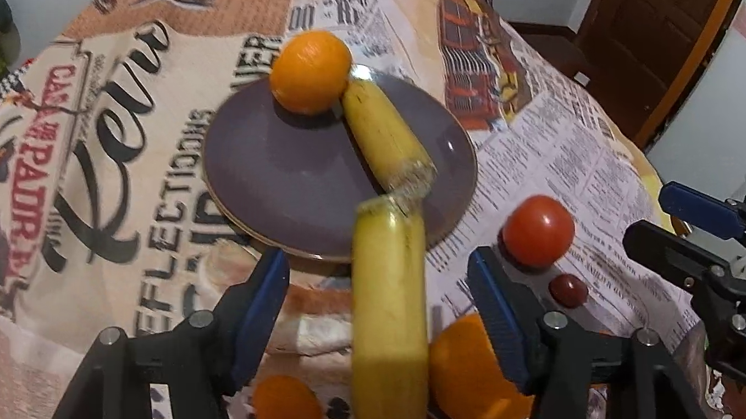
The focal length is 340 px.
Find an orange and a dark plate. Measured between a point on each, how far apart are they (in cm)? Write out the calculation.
Orange: pixel (310, 70), depth ≈ 22.5 cm
Dark plate: pixel (289, 177), depth ≈ 22.1 cm
Gap in the image plane ≈ 7.5 cm
Depth gap = 22.5 − 22.1 = 0.4 cm
Straight-line distance = √(gap in the image plane² + depth gap²) = √(7.5² + 0.4²) = 7.5 cm
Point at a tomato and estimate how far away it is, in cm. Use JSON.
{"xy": [539, 232], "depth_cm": 18.5}
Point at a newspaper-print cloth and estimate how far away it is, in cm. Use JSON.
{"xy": [99, 251], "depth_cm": 16.0}
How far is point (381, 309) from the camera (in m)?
0.134
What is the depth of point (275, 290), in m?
0.095
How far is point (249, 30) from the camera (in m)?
0.343
